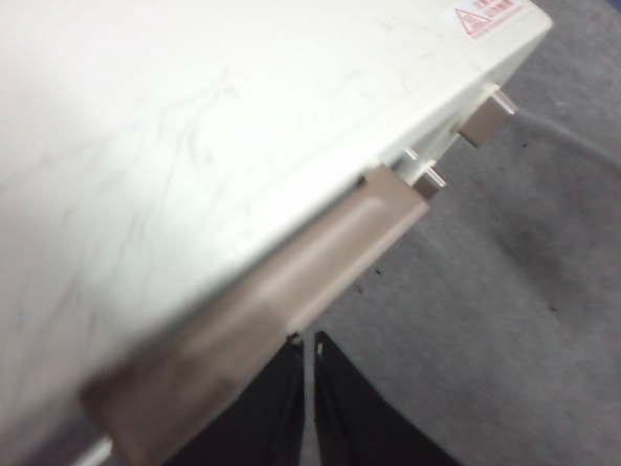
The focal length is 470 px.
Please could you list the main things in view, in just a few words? White panel, brownish bar-like part, small metal-edged pieces, red-and-white label, grey floor, dark gripper fingers
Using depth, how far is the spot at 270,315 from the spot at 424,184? approximately 21.7 cm
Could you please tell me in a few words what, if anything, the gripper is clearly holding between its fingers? Nothing clearly held
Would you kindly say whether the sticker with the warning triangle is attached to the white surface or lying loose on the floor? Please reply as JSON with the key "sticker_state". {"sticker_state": "attached to the white surface"}
